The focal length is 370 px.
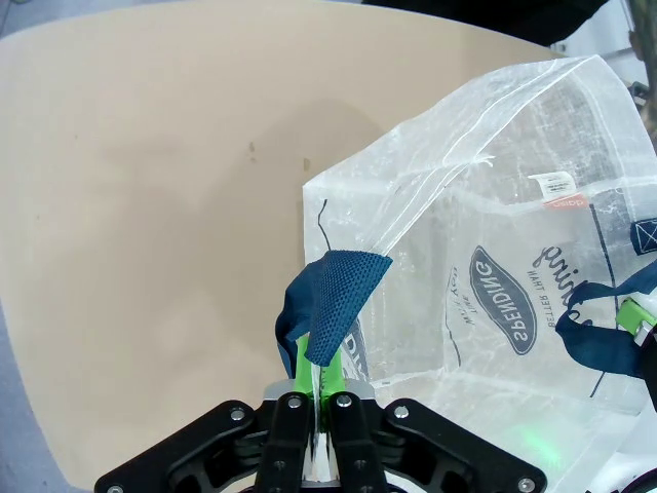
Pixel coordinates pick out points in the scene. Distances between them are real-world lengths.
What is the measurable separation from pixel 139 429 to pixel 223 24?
1.564 ft

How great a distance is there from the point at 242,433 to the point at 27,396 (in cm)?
43.8

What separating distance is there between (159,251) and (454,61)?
0.425 meters

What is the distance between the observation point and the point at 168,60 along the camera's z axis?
0.344 metres

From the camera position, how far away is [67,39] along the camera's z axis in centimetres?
30.8

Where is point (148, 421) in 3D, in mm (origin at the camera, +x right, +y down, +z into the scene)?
(-200, 194, 372)

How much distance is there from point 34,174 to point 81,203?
2.87 inches

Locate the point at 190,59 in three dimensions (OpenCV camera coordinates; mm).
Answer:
(-141, -213, 350)

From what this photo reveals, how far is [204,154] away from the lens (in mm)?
366

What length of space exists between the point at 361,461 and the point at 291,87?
38.4 cm

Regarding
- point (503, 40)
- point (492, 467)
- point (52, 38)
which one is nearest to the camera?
point (492, 467)

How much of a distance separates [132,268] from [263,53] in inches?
10.70

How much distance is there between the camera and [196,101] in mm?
358

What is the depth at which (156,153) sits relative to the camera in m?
0.353

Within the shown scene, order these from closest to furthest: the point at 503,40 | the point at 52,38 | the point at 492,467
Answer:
the point at 492,467 < the point at 52,38 < the point at 503,40

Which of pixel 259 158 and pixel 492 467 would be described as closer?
pixel 492 467

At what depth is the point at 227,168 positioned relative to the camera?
0.374 m

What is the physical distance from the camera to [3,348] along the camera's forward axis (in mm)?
321

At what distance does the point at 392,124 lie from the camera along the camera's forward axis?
41.4cm

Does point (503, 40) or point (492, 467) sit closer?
point (492, 467)

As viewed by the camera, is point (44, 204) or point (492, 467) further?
point (44, 204)

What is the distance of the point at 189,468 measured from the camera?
78 millimetres

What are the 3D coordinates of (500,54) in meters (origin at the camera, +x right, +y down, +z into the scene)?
(0.255, -0.282, 0.431)
